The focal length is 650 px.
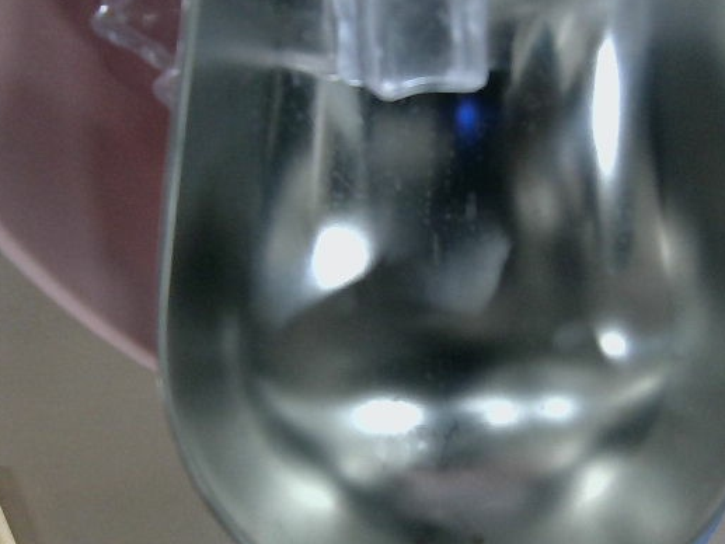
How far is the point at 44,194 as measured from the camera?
0.382ft

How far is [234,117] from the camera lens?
10.1 centimetres

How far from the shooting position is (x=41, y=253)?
0.366 feet

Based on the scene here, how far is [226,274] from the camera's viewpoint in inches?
4.01

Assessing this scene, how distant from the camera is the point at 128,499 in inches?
11.41

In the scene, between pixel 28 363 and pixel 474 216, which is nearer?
pixel 474 216

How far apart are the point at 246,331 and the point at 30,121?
0.06 metres

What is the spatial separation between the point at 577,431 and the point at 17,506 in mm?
270

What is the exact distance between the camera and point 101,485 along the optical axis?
283mm

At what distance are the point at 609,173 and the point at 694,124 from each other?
14 mm

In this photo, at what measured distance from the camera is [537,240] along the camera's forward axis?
0.11 metres

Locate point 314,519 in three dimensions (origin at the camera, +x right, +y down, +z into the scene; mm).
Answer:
(-8, 40, 105)

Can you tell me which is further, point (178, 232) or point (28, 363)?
point (28, 363)

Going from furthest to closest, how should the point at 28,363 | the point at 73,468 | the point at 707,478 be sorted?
the point at 73,468 > the point at 28,363 > the point at 707,478

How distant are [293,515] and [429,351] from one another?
34mm

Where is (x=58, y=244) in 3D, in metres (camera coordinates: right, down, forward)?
(-0.053, -0.005, 0.115)

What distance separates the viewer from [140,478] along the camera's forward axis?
0.28 metres

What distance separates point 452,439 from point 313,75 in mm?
64

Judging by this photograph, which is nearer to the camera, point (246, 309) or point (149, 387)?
point (246, 309)

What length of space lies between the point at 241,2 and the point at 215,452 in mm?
68

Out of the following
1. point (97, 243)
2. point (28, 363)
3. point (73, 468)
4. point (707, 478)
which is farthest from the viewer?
point (73, 468)

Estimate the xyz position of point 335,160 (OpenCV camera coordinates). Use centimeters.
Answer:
(-0.4, -1.8, 10.6)

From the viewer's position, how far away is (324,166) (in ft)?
0.35
